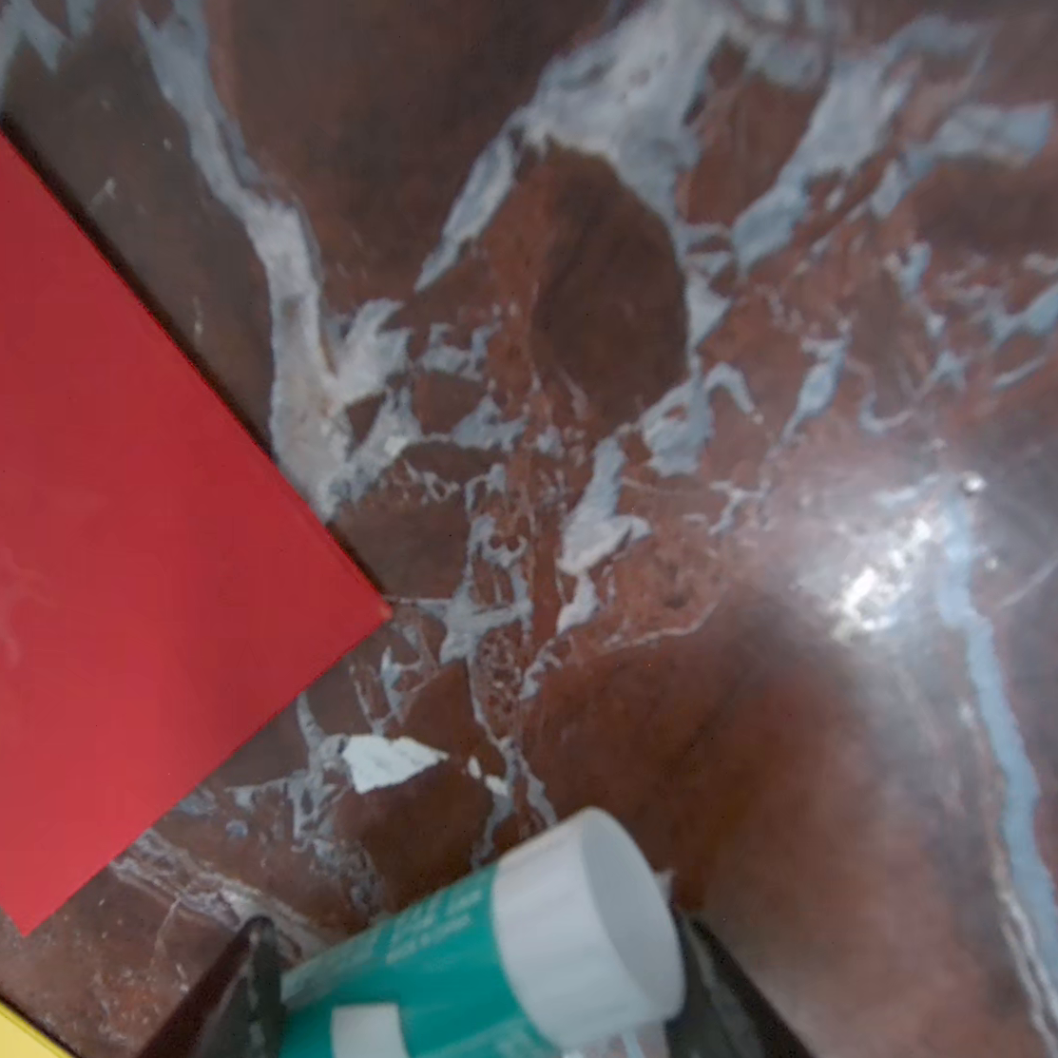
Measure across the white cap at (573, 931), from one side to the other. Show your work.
True size ≈ 2.0 cm
Opposite edges: (501, 956), (665, 901)
Size in the image = √((665 - 501)² + (956 - 901)²) = 173 px
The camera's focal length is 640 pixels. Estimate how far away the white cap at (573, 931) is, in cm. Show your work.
Distance from the camera = focal length · true size / size in the image = 640 · 2.0 / 173 = 7.4 cm
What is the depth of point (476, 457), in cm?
8.4
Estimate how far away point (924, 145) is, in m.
0.064
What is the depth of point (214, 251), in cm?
8.5
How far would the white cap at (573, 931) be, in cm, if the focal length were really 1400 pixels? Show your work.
Distance from the camera = focal length · true size / size in the image = 1400 · 2.0 / 173 = 16.2 cm
